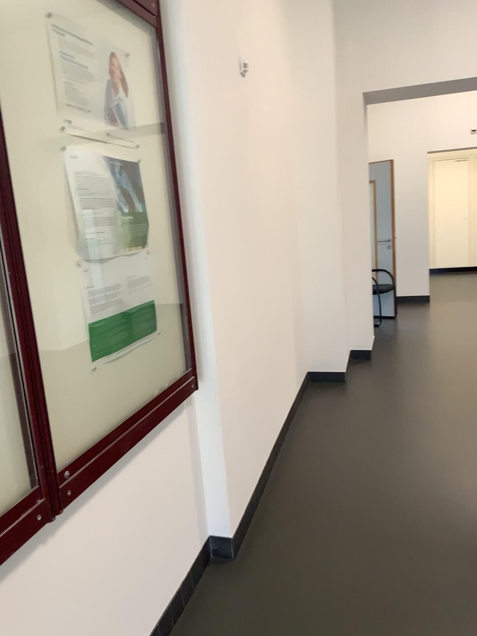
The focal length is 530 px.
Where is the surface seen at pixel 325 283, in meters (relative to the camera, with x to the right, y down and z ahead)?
(0.72, -0.27, 4.41)

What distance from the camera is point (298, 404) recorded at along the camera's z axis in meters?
3.97

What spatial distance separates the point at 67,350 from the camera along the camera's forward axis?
4.48 ft

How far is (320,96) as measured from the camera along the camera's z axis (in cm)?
412

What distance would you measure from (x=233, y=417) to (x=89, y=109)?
1.46 meters

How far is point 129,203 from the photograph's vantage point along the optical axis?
5.51ft

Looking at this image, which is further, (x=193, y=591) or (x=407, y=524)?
(x=407, y=524)

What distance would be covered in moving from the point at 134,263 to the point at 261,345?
4.57 ft

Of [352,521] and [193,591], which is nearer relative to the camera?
[193,591]

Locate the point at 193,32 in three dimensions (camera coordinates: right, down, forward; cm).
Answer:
(-18, -110, 205)

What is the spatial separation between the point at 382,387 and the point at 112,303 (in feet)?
10.5

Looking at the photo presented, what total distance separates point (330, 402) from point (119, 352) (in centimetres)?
269

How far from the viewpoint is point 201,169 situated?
6.83ft

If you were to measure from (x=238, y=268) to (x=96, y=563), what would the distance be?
147 centimetres

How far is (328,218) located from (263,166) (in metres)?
1.31

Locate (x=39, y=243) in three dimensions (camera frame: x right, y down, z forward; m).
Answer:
(-0.48, -0.17, 1.26)

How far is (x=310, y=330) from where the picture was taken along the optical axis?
440cm

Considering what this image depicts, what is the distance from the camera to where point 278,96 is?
3654 mm

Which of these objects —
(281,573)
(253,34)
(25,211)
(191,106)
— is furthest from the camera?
(253,34)

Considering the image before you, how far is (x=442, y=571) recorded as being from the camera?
83.0 inches

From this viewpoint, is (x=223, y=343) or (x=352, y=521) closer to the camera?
(x=223, y=343)

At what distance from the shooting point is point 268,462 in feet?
10.0

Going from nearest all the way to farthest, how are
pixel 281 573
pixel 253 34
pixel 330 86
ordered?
pixel 281 573, pixel 253 34, pixel 330 86
